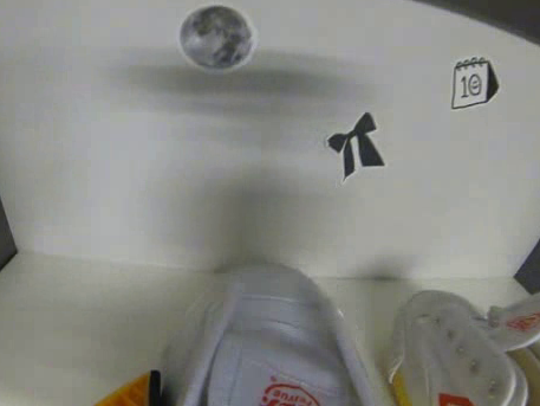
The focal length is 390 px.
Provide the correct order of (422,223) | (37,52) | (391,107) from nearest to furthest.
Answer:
(37,52) < (391,107) < (422,223)

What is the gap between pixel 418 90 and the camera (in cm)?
20.2

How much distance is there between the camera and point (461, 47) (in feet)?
0.61

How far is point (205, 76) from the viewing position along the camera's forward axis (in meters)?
0.19

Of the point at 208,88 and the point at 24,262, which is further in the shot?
the point at 24,262

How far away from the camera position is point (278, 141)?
0.716 ft

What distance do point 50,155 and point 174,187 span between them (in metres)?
0.09

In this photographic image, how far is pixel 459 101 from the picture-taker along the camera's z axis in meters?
0.21

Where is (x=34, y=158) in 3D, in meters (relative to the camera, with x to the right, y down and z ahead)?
(-0.150, -0.035, 0.208)

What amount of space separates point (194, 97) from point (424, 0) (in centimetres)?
14.6

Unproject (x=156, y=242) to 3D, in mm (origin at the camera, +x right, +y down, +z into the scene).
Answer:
(-81, 32, 261)

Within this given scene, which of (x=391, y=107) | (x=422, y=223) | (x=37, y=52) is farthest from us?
(x=422, y=223)

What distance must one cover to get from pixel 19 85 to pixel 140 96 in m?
0.08

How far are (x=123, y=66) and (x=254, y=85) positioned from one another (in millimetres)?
72

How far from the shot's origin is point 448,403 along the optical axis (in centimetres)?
13.1

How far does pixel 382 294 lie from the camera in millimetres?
285

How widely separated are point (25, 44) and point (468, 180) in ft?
0.98

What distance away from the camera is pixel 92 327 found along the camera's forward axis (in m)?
0.20

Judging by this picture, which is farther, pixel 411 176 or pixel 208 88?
pixel 411 176

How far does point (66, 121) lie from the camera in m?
0.20

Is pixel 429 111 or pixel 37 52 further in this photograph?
pixel 429 111

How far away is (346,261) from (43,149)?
23.6cm

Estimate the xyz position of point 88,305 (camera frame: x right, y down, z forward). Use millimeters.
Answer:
(-115, 77, 215)
